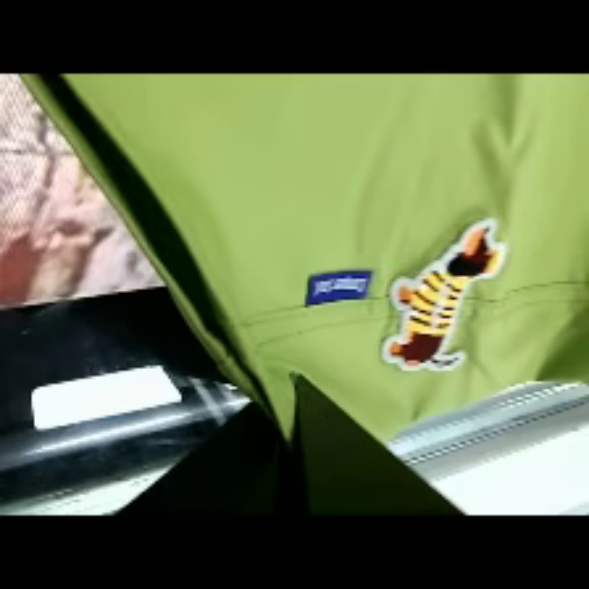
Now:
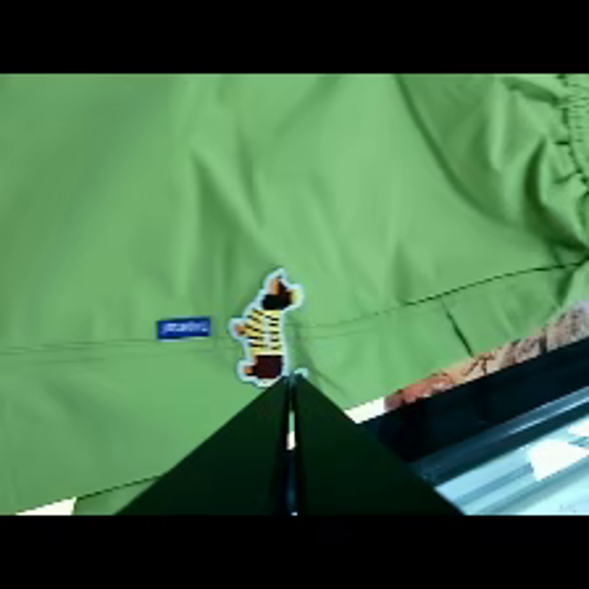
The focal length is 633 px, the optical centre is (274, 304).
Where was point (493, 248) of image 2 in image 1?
out of view
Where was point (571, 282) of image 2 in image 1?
out of view
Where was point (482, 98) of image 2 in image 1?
out of view
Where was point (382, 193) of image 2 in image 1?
out of view
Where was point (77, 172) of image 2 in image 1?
out of view
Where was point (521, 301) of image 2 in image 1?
out of view
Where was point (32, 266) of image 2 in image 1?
out of view
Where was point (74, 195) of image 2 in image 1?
out of view
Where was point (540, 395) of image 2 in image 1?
out of view
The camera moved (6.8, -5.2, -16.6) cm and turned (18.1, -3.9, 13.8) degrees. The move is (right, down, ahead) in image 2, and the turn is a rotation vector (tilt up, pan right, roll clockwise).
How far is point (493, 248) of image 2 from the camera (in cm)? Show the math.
Same point in image 1: out of view, so can't triangulate
Depth by eye ≈ 46.7 cm
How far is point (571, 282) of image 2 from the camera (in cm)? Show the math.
Same point in image 1: out of view, so can't triangulate
Depth by eye ≈ 50.1 cm
